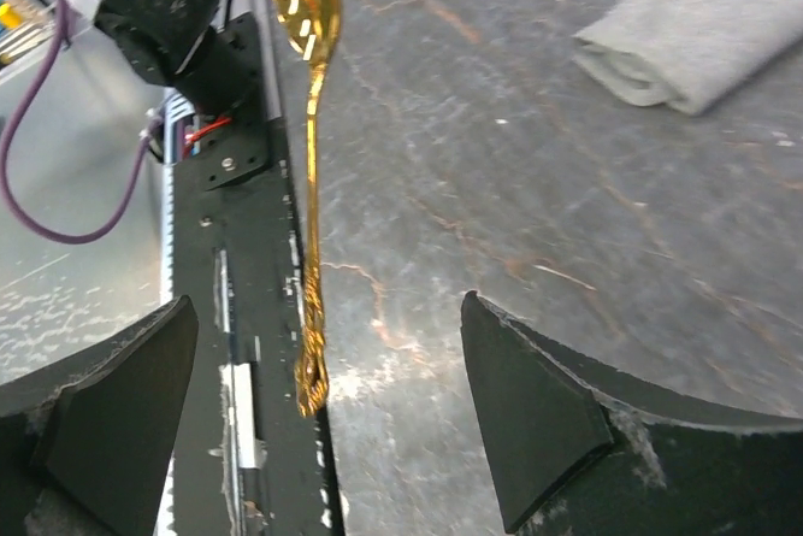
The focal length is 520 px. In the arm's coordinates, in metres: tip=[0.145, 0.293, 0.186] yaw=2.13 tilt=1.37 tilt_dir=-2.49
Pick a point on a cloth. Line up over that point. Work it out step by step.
Cloth: at (716, 12)
Spot straight below the gripper: (461, 406)
Gap right in the picture: about 0.175 m
Gap up in the picture: about 0.203 m
Picture right, in the arm's axes = (cos(yaw), sin(yaw)) = (cos(2.13), sin(2.13)) = (-0.531, 0.848)
Picture up, in the arm's axes = (-sin(yaw), cos(yaw)) = (-0.848, -0.531)
Move = gap right * picture right + gap up * picture up = 0.175 * (-0.531, 0.848) + 0.203 * (-0.848, -0.531) = (-0.265, 0.041) m
Goal = tip + move = (0.145, 0.293) + (-0.265, 0.041) = (-0.120, 0.334) m
Distance to move = sqrt((-0.265)^2 + 0.041^2) = 0.268 m
Lined up already (within 0.02 m)? 0.268 >= 0.02, so no
